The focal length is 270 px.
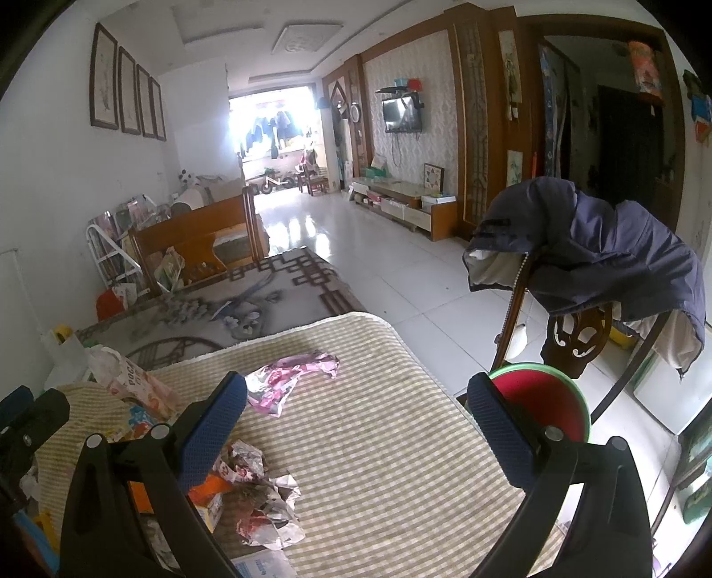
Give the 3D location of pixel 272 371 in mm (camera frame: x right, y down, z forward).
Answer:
(-114, 98, 351)

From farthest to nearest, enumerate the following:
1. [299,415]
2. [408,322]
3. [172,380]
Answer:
[408,322]
[172,380]
[299,415]

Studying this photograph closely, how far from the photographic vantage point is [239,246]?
1.965 metres

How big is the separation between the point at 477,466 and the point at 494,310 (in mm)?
1593

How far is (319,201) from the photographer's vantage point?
4.385 meters

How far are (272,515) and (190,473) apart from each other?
0.564 ft

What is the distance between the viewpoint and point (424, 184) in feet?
9.551

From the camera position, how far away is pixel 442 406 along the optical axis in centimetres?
32.2

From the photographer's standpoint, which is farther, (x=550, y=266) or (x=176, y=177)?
(x=176, y=177)

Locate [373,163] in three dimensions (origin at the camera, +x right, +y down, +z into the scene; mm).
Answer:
(257, -2055, 3796)

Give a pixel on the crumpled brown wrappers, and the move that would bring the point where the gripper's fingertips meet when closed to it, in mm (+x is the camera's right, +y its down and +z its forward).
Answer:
[263, 498], offset (-84, 141, 56)

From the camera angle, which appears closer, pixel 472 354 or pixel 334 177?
pixel 472 354

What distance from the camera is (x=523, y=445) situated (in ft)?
0.198

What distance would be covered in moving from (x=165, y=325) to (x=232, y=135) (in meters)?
3.509

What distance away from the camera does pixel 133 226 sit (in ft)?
3.613

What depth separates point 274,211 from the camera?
4135 millimetres

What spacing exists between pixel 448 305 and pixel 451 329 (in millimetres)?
243

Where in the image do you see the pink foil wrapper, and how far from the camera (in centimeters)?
(289, 378), 35.7 centimeters

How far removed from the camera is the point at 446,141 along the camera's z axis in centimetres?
236.5

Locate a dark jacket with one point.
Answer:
[600,254]
